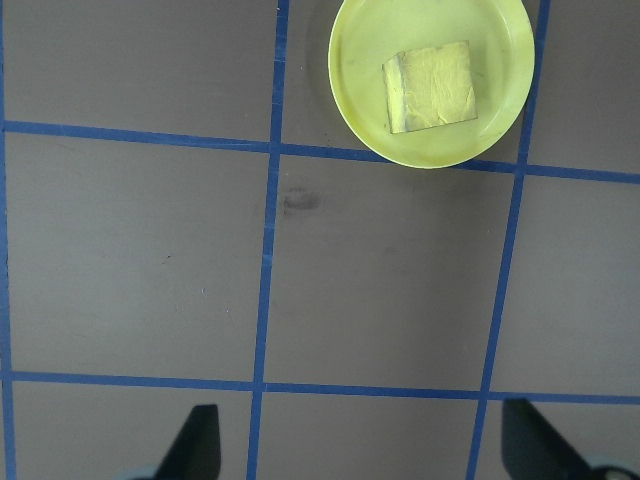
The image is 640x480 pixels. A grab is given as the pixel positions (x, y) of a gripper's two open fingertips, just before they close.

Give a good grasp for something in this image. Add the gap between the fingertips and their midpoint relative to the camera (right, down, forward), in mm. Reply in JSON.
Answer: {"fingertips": [[411, 38], [439, 140]], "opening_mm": 88, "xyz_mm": [87, -127, 393]}

